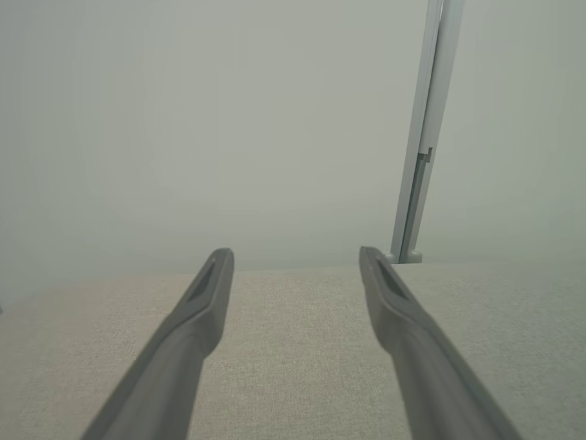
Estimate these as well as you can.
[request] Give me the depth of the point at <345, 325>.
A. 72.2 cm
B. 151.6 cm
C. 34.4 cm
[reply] C.
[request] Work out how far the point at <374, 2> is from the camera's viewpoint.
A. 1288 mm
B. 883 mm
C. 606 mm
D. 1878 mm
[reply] C.
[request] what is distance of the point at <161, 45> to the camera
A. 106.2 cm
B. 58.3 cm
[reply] B.
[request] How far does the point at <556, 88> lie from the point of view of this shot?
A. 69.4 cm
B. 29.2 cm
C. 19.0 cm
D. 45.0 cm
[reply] A.
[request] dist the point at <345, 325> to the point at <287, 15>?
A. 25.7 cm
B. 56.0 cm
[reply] B.
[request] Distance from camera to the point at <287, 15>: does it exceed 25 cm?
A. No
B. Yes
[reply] B.
